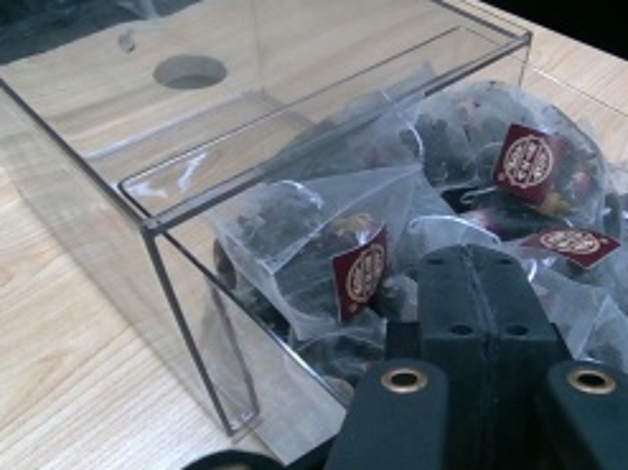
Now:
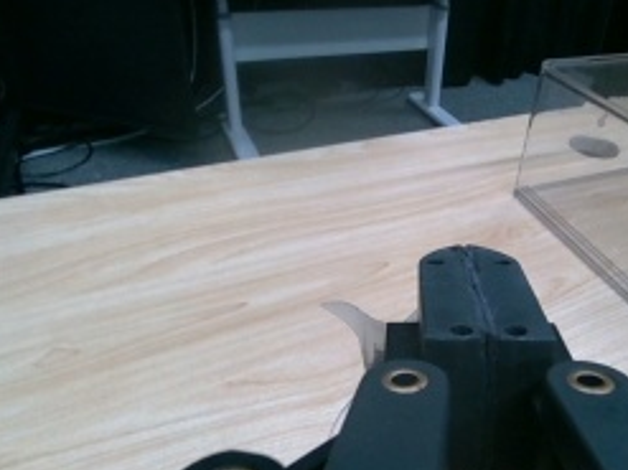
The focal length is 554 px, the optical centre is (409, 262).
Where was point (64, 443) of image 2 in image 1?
out of view
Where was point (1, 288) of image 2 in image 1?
out of view
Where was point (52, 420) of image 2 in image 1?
out of view
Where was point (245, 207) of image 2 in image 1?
out of view
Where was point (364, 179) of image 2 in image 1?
out of view
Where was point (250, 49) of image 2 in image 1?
out of view
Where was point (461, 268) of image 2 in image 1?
on the gripper
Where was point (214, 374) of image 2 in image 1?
out of view
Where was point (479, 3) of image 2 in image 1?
out of view
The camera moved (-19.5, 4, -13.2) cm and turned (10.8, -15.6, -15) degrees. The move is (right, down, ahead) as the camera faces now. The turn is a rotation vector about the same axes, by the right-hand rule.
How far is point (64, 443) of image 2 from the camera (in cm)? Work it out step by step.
Same point in image 1: out of view, so can't triangulate
Estimated depth ≈ 25.5 cm
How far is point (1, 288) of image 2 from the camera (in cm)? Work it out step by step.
Same point in image 1: out of view, so can't triangulate
Estimated depth ≈ 32.9 cm
